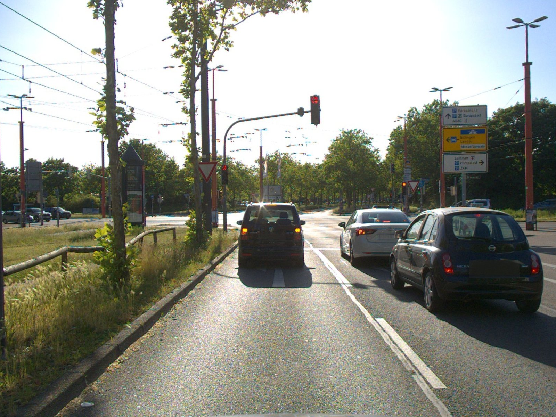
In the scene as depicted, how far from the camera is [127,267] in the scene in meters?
9.56

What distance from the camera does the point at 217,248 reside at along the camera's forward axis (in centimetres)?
1822

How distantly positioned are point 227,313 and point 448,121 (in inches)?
906

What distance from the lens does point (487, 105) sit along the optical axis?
92.5 ft

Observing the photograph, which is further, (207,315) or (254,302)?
(254,302)

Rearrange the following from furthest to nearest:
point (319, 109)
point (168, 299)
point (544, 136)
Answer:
1. point (544, 136)
2. point (319, 109)
3. point (168, 299)

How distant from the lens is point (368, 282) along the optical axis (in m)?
11.8

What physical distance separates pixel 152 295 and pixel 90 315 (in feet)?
5.16

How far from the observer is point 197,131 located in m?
18.6

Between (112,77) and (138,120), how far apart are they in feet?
2.86

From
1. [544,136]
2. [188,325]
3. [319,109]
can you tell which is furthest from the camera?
[544,136]

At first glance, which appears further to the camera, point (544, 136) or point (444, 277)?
point (544, 136)

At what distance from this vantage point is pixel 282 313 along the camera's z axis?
8.16m

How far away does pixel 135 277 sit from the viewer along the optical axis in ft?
32.5

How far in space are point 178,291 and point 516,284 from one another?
5.21m

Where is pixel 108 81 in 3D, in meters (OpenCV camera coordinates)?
(-2.79, -2.00, 9.24)

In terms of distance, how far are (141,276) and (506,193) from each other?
249 ft

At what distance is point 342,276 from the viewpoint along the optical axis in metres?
12.5

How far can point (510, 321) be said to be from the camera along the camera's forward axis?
7620 millimetres

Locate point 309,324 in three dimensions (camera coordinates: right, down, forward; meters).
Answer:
(0.41, 1.46, 7.43)

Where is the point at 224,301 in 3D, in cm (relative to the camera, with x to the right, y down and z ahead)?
(-88, 146, 927)

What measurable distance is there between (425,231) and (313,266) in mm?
5475

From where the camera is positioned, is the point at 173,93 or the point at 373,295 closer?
the point at 373,295
